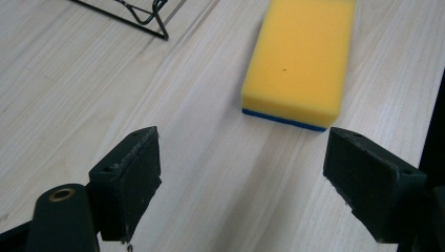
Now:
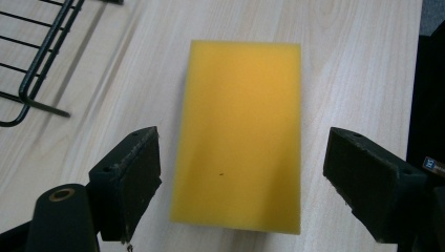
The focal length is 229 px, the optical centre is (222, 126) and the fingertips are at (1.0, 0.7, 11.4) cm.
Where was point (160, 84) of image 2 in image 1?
[238, 28]
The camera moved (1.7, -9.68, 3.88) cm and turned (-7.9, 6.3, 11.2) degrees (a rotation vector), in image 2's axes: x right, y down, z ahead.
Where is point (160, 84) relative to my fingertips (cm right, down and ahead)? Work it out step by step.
Same point in image 1: (238, 28)
Lens distortion: small
Corrected for the turn = (238, 28) rotated by (7.9, -6.3, -11.2) degrees = (189, -11)
Parallax in y = -11 - 84 = -95 px
Pixels from centre = -11 - 126 = -137 px
Depth = (focal length * move down - pixels from centre * move ahead) / parallax = (229 * (-9.68) - (-137) * 3.88) / (-95) = (-2216.72 - (-531.56)) / (-95) = -1685.16 / (-95) = 17.7 cm
Right of the camera = (x - centre x) * depth / focal length = (160 - 222) * 17.7 / 229 = -4.8 cm
Down from the camera = (y - centre y) * depth / focal length = (84 - 126) * 17.7 / 229 = -3.2 cm
Offset = (right, down, depth) - fingertips = (-4.8, -3.2, 17.7) - (1.0, 0.7, 11.4) = (-5.8, -3.9, 6.3) cm
Between the fingers? no
